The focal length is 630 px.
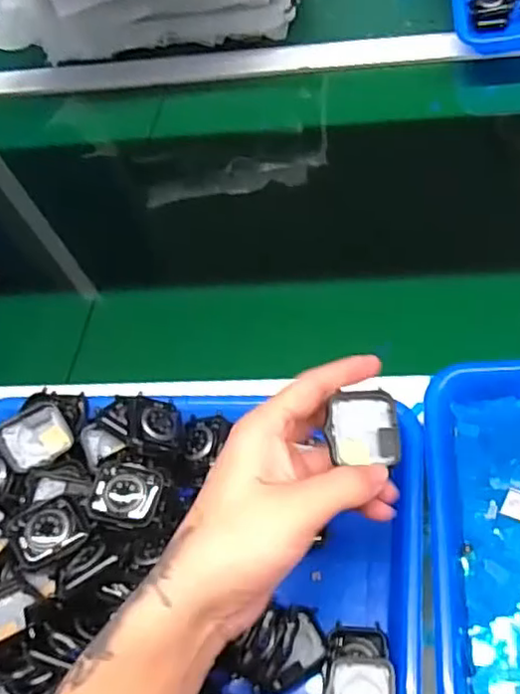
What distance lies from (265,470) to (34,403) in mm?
230

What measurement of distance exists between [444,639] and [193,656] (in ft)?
0.476

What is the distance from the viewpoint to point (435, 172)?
3.495ft

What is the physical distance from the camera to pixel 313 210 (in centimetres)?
103.0

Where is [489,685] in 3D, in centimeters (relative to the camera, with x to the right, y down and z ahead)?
(13.0, 19.2, 32.9)

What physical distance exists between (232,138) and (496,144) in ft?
1.735

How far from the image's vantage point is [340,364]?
32.9 cm

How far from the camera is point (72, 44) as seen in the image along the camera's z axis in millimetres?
730

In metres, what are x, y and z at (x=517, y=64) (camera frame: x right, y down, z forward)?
(0.273, -0.298, 0.637)

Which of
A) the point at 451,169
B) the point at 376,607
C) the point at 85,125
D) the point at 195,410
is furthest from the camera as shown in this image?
the point at 451,169

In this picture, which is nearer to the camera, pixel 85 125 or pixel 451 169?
pixel 85 125

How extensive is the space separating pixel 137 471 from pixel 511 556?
0.236 metres

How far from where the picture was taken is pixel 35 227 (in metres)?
0.954

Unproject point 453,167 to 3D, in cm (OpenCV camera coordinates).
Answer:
(34.4, -31.5, 107.3)

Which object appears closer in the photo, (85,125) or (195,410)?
(195,410)

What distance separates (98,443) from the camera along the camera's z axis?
43.8cm

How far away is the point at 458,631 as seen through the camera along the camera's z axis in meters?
0.342

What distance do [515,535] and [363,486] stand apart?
0.460ft

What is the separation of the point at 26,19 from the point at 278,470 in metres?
0.640

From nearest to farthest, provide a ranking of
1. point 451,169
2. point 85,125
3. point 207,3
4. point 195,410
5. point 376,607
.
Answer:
point 376,607, point 195,410, point 207,3, point 85,125, point 451,169

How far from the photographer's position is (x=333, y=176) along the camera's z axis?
1013mm

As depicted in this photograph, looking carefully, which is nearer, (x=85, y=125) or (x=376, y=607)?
(x=376, y=607)

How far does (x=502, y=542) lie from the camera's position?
36.7cm
